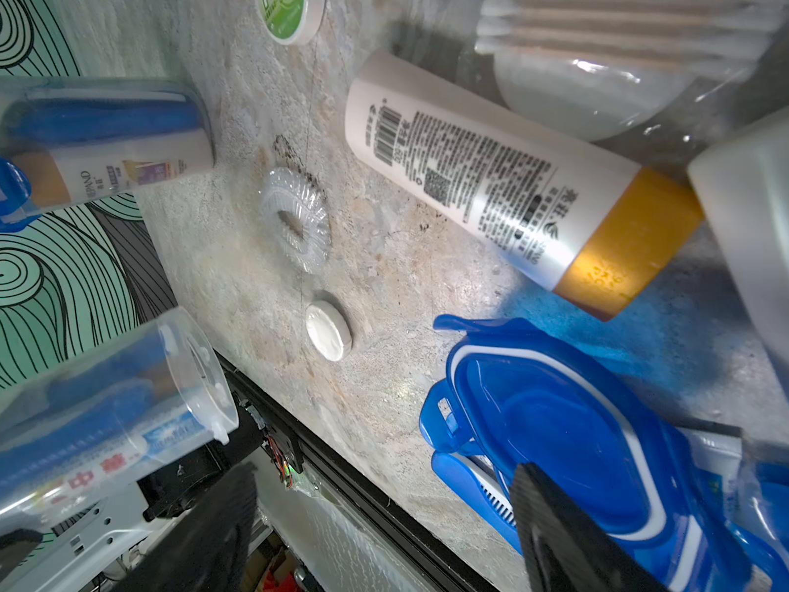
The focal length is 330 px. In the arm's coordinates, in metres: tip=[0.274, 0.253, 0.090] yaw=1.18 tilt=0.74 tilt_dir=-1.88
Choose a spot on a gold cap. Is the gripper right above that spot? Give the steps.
Gold cap: pixel (627, 246)
Where the gripper would land: (487, 363)
Error right in the picture ~ 0.032 m
Error up in the picture ~ 0.057 m
Picture right, in the arm's axes = (cos(yaw), sin(yaw)) = (cos(1.18), sin(1.18)) = (0.381, 0.925)
Picture up, in the arm's axes = (-sin(yaw), cos(yaw)) = (-0.925, 0.381)
Move = error right * picture right + error up * picture up = 0.032 * (0.381, 0.925) + 0.057 * (-0.925, 0.381) = (-0.041, 0.051) m
New position = tip + move = (0.274, 0.253) + (-0.041, 0.051) = (0.233, 0.304) m
Distance to move = sqrt((-0.041)**2 + 0.051**2) = 0.065 m
Lined up (within 0.02 m)? 0.065 >= 0.02, so no
